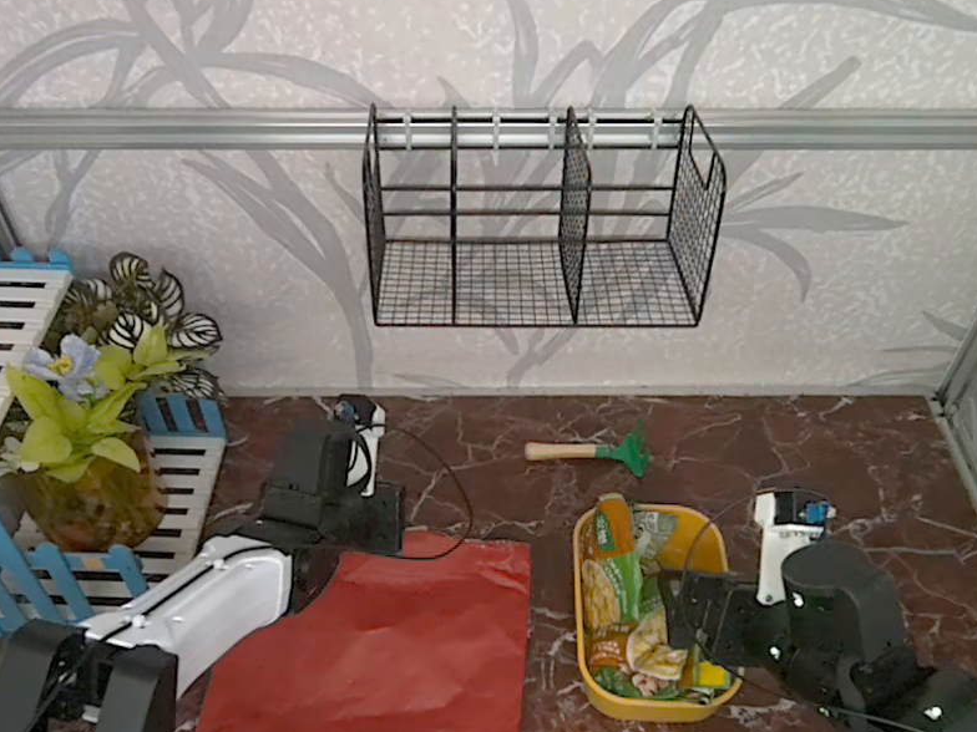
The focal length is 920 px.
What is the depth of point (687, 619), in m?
0.716
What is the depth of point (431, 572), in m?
0.987
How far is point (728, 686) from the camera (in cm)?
88.5
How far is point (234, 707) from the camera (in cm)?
92.5
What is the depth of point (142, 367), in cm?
92.0
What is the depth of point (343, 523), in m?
0.805
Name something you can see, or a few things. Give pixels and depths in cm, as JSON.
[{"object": "black wire basket", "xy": [474, 217], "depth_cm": 106.1}, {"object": "potted artificial plant", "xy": [89, 450], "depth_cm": 85.0}]
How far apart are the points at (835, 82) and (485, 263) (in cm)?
42.4
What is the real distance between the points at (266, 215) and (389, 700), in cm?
57.0
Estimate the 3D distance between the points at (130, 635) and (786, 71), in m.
0.836
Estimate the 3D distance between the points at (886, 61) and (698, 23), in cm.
20.5
